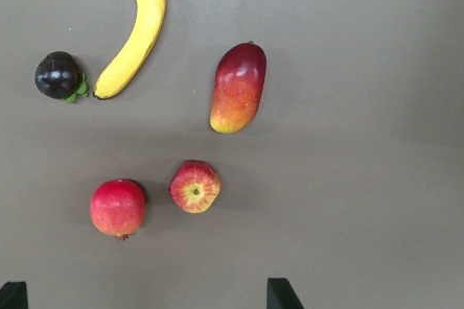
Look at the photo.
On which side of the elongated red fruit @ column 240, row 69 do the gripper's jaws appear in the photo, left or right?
Left.
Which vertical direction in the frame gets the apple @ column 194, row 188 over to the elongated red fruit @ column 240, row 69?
Up.
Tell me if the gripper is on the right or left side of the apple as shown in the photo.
Left.
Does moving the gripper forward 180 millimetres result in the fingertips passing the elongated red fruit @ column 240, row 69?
Nope.
